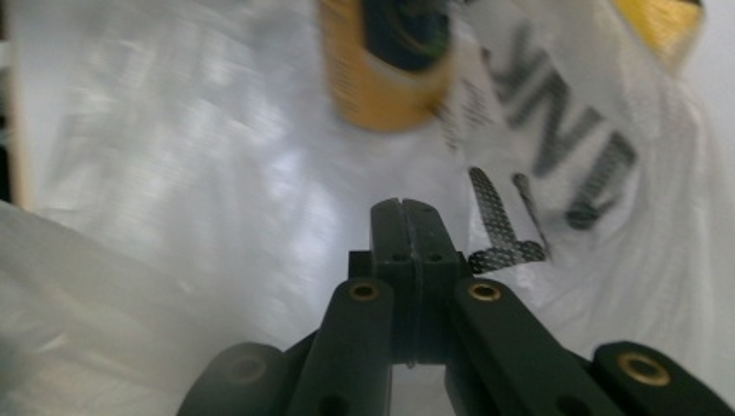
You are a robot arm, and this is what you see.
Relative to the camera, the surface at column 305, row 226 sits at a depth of 17.8 cm.
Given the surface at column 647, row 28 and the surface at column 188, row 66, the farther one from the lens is the surface at column 188, row 66.
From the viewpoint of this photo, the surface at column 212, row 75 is 21.7 cm away.
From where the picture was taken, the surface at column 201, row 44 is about 22.7 cm away.
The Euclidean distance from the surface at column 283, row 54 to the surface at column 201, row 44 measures 5.4 cm.
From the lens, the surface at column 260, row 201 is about 18.5 cm away.
